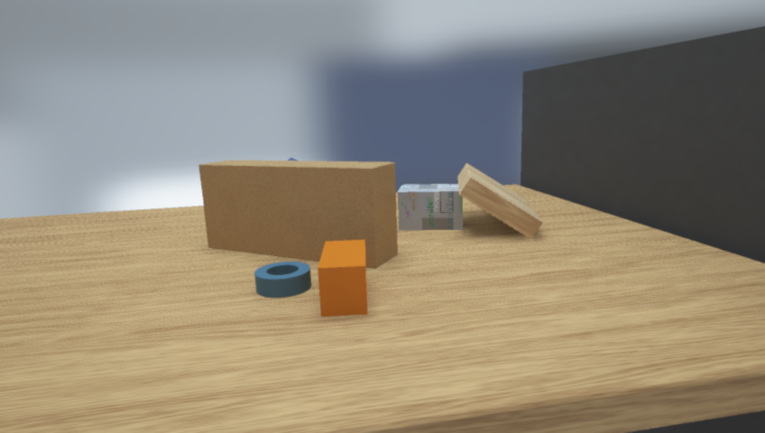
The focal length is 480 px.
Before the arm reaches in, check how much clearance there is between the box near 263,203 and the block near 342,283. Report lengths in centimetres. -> Roughly 4cm
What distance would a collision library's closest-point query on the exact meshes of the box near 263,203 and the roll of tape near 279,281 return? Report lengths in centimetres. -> Roughly 6cm
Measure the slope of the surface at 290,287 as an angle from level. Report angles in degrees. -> Roughly 90°
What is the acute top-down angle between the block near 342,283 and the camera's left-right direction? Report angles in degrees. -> Roughly 88°
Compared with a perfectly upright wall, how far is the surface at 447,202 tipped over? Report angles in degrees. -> Roughly 0°
